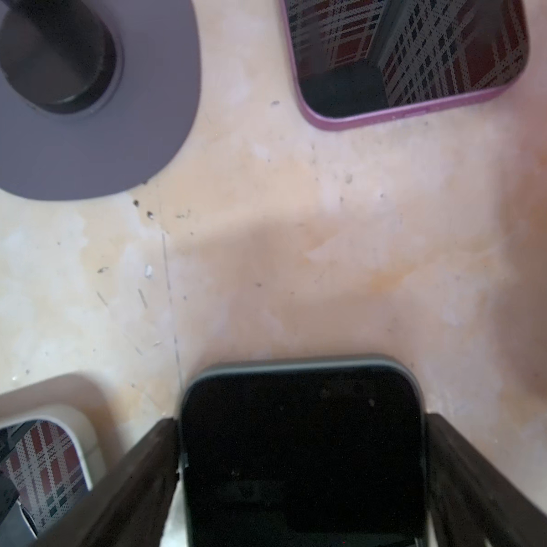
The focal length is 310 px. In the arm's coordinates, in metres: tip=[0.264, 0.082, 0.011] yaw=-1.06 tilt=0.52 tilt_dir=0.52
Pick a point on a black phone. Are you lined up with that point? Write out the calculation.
Black phone: at (302, 455)
Spot straight below the gripper: (299, 443)
Error right in the picture ≈ 0.001 m
Error up in the picture ≈ -0.002 m
Picture right, in the arm's axes = (cos(yaw), sin(yaw)) = (cos(-1.06), sin(-1.06)) = (0.489, -0.872)
Picture up, in the arm's axes = (-sin(yaw), cos(yaw)) = (0.872, 0.489)
Move = error right · picture right + error up · picture up = 0.001 · (0.489, -0.872) + (-0.002) · (0.872, 0.489) = (-0.001, -0.002) m
Target = tip + move = (0.264, 0.082) + (-0.001, -0.002) = (0.263, 0.080) m
Length of the move = √((-0.001)² + (-0.002)²) = 0.002 m
Lined up (within 0.02 m)? 0.002 < 0.02, so yes
